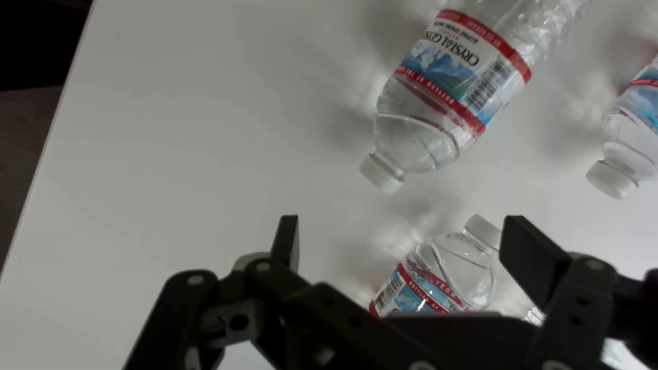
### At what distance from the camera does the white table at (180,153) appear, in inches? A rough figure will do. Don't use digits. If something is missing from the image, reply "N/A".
ten inches

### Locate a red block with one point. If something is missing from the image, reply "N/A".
N/A

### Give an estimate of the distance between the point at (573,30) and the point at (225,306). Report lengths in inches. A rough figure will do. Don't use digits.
eleven inches

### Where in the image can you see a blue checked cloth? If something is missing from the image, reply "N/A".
N/A

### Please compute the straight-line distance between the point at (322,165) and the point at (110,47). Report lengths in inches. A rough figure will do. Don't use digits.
six inches

